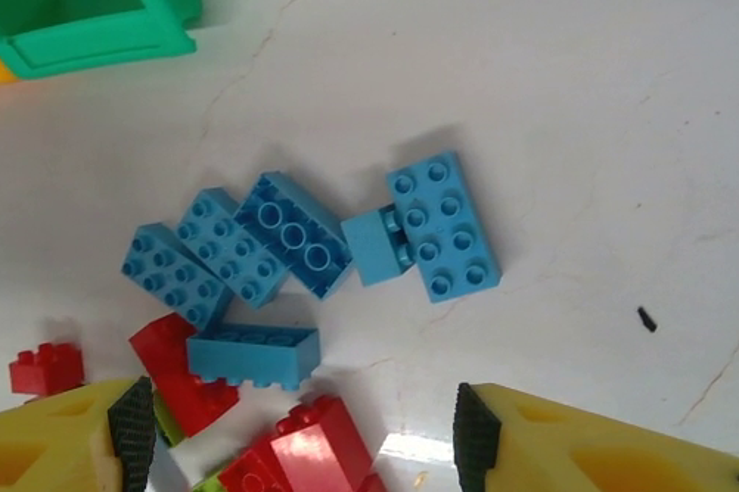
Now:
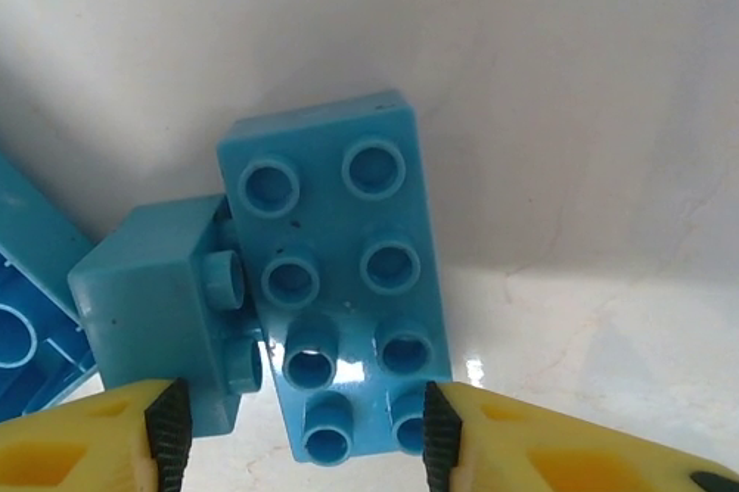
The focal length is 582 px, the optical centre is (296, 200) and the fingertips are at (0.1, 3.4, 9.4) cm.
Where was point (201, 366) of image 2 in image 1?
[390, 258]
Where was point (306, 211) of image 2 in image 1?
[417, 191]
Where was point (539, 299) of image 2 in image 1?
[536, 229]
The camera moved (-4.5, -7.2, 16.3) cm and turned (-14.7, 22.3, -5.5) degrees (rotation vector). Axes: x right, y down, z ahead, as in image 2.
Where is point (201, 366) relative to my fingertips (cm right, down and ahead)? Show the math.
Match in image 1: (390, 258)
Lens distortion: small
Without the rotation = (390, 258) rotated by (14.7, -22.3, 5.5) degrees = (160, 103)
Parallax in y = 103 − 366 = -263 px
Pixels from centre = 103 − 200 = -97 px
Depth = (focal length × move down − pixels from centre × move ahead) ÷ parallax = (582 × (-7.2) − (-97) × 16.3) ÷ (-263) = (-4190.4 − (-1581.1)) ÷ (-263) = -2609.3 ÷ (-263) = 9.9 cm
Right of the camera = (x − centre x) × depth ÷ focal length = (201 − 296) × 9.9 ÷ 582 = -1.6 cm
Down from the camera = (y − centre y) × depth ÷ focal length = (366 − 200) × 9.9 ÷ 582 = 2.8 cm
Offset = (right, down, depth) − fingertips = (-1.6, 2.8, 9.9) − (0.1, 3.4, 9.4) = (-1.7, -0.6, 0.5) cm
Would closing now pinch that exact spot? maybe
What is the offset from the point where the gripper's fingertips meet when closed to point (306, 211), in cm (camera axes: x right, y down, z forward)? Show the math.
Match in image 1: (417, 191)
Lens distortion: small
Without the rotation = (417, 191) rotated by (14.7, -22.3, 5.5) degrees = (195, 37)
Parallax in y = 37 − 211 = -174 px
Pixels from centre = 37 − 200 = -163 px
Depth = (focal length × move down − pixels from centre × move ahead) ÷ parallax = (582 × (-7.2) − (-163) × 16.3) ÷ (-174) = (-4190.4 − (-2656.9)) ÷ (-174) = -1533.5 ÷ (-174) = 8.8 cm
Right of the camera = (x − centre x) × depth ÷ focal length = (306 − 296) × 8.8 ÷ 582 = 0.2 cm
Down from the camera = (y − centre y) × depth ÷ focal length = (211 − 200) × 8.8 ÷ 582 = 0.2 cm
Offset = (right, down, depth) − fingertips = (0.2, 0.2, 8.8) − (0.1, 3.4, 9.4) = (0.1, -3.2, -0.6) cm
Would closing now pinch that exact spot? no
